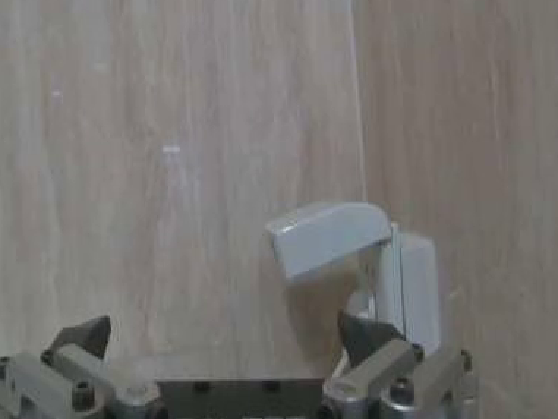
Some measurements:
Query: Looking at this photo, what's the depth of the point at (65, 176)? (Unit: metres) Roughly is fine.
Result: 0.55 metres
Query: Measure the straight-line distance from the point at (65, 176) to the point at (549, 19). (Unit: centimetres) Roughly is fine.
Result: 49 centimetres
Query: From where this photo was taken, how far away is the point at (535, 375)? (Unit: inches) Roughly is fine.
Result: 14 inches
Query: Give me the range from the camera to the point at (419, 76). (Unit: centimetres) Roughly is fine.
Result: 48 centimetres
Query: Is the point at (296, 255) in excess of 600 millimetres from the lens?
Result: Nope
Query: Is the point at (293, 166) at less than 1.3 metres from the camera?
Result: Yep
